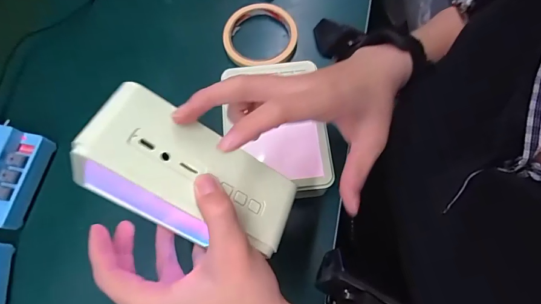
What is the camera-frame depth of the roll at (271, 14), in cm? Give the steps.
Edge pixels: (222, 34), (298, 34)
True span parallel to the image plane ≈ 9.7 cm
Span in the image = 298 - 222 = 76 px
Focal length ≈ 340 px
Distance from the camera = focal length * true span / span in the image = 340 * 9.7 / 76 = 43.4 cm
